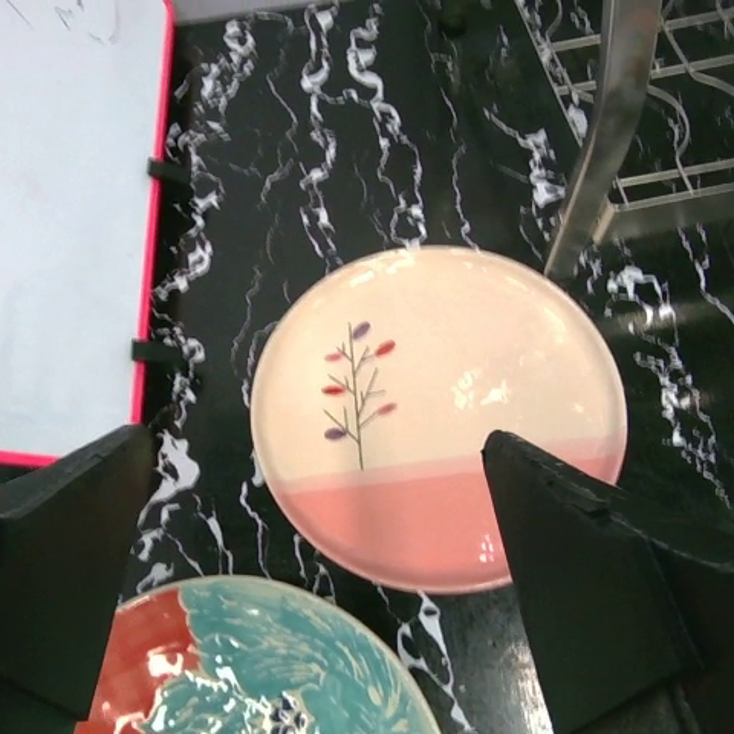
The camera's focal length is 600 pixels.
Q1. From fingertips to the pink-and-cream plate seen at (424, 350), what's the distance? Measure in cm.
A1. roughly 22.4 cm

